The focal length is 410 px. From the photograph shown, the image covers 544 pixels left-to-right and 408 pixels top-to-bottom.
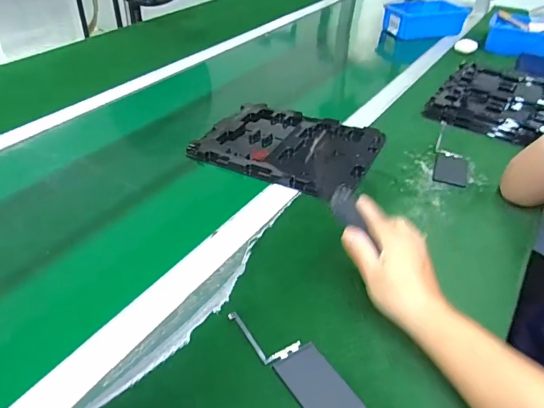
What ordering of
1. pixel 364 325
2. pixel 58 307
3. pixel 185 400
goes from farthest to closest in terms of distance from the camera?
pixel 58 307 > pixel 364 325 > pixel 185 400

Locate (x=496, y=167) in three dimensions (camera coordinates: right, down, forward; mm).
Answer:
(360, -54, 698)

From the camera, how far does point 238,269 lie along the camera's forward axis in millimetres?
480

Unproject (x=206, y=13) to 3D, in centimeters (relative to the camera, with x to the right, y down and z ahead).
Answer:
(-19.5, -54.6, 124.3)

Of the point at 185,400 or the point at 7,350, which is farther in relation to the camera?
the point at 7,350

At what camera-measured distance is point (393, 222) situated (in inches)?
17.43

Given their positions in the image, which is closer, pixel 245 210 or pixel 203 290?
pixel 203 290

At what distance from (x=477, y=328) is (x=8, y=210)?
0.57m

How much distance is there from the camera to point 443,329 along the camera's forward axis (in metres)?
0.36

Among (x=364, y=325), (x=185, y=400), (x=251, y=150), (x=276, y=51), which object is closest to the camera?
(x=185, y=400)

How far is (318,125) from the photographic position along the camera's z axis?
77.7cm

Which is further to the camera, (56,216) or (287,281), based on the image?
(56,216)

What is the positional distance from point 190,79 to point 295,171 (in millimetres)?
484

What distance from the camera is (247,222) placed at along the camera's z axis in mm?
552

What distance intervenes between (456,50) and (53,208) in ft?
3.43

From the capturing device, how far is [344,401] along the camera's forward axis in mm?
362

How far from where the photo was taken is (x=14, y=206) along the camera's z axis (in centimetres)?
54.7

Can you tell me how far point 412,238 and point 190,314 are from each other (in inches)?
9.55

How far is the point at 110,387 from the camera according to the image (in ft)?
1.17

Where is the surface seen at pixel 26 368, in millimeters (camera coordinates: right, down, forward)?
(-297, 199, 468)

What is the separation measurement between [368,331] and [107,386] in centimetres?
26.0

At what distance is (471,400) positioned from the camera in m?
0.35

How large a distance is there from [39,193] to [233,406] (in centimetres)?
42.7
